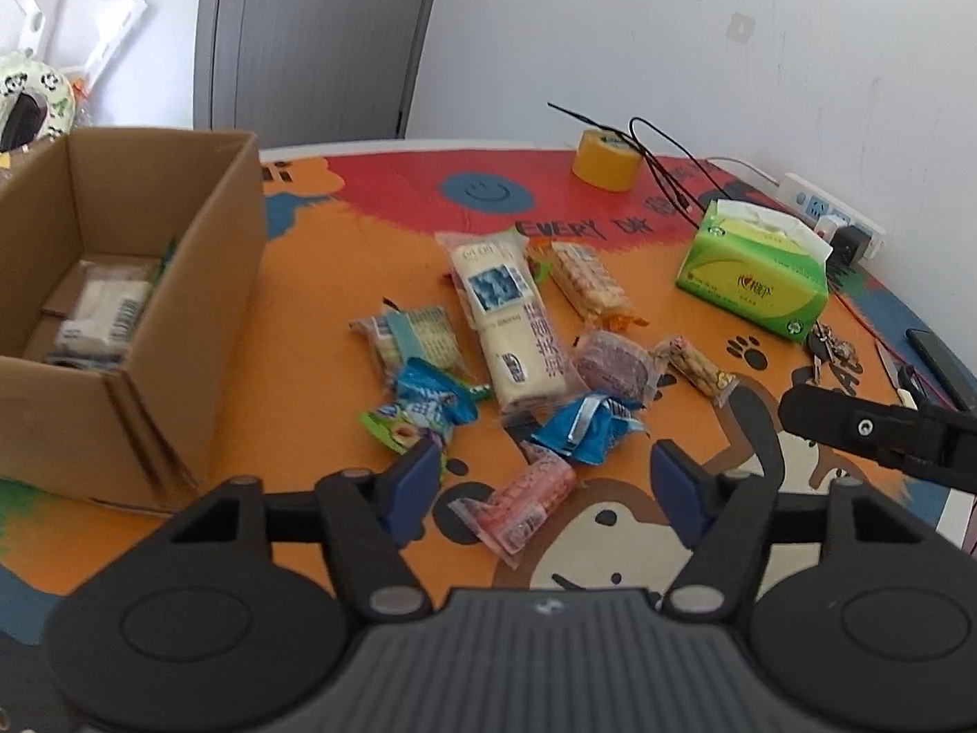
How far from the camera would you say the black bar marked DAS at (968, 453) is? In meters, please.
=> 0.109
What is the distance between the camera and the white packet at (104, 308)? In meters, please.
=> 0.206
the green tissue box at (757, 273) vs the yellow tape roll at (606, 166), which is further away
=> yellow tape roll
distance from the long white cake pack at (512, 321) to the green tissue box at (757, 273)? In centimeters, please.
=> 23.9
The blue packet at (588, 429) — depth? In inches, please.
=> 10.5
